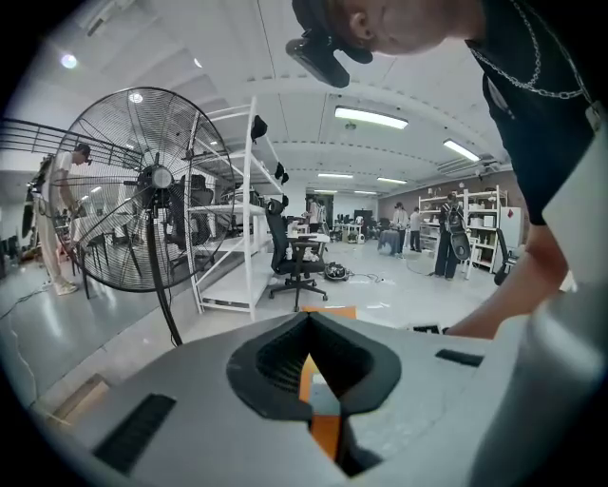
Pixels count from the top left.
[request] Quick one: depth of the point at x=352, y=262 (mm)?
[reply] I'd estimate 3178 millimetres.
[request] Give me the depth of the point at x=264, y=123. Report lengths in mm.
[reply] Maybe 1020 millimetres.
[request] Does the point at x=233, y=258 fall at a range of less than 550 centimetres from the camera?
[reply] yes
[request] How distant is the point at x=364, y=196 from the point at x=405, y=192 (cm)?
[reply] 185.8 centimetres or so.
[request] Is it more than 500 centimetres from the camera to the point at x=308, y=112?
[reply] no
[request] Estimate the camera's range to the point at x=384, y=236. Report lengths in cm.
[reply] About 401.3 centimetres from the camera.
